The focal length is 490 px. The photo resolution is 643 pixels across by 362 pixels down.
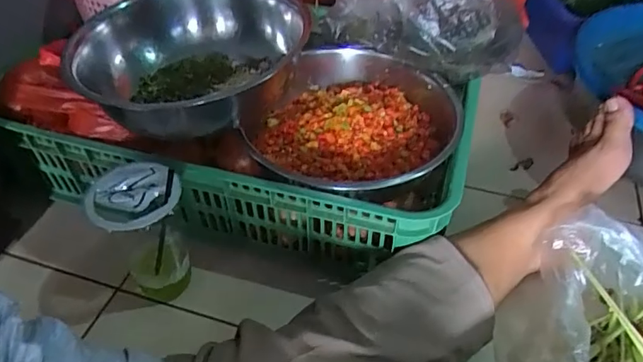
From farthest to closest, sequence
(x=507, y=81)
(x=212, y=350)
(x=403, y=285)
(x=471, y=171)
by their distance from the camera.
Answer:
(x=507, y=81)
(x=471, y=171)
(x=403, y=285)
(x=212, y=350)

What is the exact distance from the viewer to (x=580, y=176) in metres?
0.531

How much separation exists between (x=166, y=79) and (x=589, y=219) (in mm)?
487

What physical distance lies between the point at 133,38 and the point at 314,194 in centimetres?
27.8

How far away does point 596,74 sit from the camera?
73.0cm

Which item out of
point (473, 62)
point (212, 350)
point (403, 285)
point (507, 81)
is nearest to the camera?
point (212, 350)

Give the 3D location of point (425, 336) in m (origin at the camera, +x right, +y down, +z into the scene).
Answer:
(0.093, 0.139, 0.443)

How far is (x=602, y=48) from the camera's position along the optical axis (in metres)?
0.710

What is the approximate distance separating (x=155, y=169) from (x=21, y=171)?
220 mm

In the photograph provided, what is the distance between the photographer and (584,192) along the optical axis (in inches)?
20.93

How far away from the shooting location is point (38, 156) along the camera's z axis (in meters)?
0.601

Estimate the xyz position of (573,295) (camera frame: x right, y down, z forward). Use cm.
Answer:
(23.9, 10.9, 47.0)

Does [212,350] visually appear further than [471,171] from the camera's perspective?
No

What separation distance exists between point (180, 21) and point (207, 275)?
0.302 metres

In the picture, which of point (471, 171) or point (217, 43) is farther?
point (471, 171)

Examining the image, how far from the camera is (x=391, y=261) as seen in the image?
49.9cm

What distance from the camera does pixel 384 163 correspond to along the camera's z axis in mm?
545

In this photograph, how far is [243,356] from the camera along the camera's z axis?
1.258ft

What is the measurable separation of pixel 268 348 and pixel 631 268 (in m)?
0.389

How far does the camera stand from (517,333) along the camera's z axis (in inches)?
20.00

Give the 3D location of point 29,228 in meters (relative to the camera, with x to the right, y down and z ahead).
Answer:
(-0.376, 0.061, 0.636)

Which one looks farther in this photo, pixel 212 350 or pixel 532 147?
pixel 532 147

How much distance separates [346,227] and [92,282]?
0.306 meters
